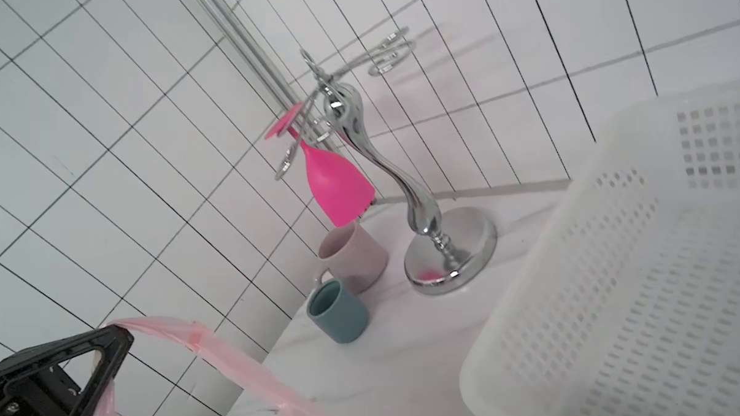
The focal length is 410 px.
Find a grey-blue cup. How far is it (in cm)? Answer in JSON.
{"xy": [337, 311], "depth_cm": 62.5}
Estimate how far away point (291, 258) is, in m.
0.887
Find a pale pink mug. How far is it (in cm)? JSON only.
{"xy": [353, 257], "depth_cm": 69.7}
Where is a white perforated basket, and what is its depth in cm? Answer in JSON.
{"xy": [709, 357], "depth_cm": 32.9}
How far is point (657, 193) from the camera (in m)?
0.432
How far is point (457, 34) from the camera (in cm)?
53.3
